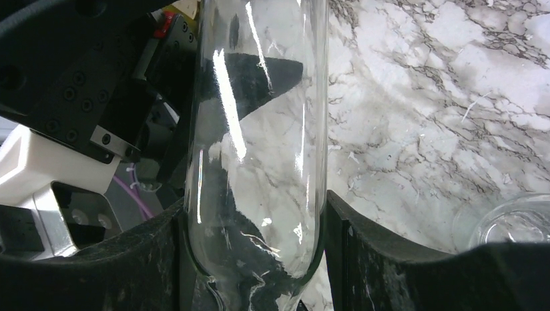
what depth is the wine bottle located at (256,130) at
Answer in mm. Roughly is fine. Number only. 108
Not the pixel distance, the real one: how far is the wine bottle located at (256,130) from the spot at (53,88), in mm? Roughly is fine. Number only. 82
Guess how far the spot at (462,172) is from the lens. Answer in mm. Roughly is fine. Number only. 310
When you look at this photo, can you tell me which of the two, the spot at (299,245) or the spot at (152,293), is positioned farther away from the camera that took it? spot at (299,245)
